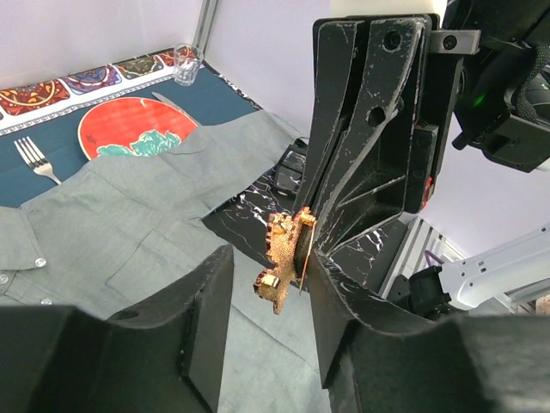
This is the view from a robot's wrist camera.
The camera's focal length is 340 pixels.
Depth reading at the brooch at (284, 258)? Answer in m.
0.145m.
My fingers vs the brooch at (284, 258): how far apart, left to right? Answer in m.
Right 0.005m.
